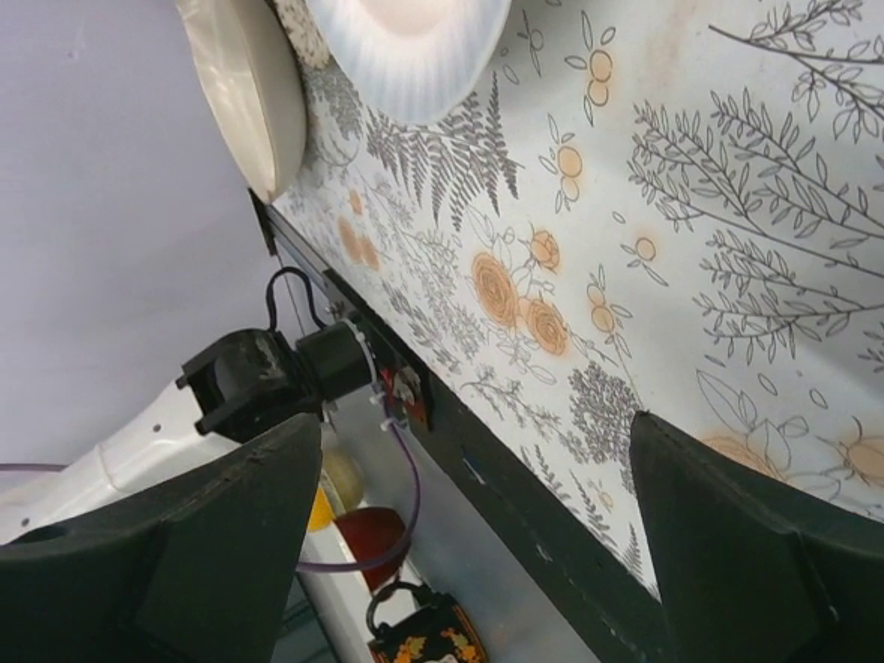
- I need to know whether the white plate at column 414, row 44 is less than 30 cm from the hand's fingertips. (yes/no)
- Yes.
